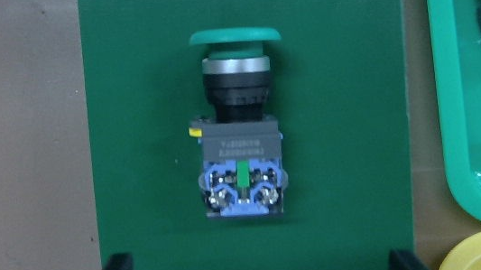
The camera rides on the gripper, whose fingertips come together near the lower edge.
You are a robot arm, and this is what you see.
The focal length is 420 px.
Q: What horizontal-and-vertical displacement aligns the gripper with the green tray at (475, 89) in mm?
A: 143mm right / 62mm up
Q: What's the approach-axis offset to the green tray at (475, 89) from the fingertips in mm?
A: 108mm
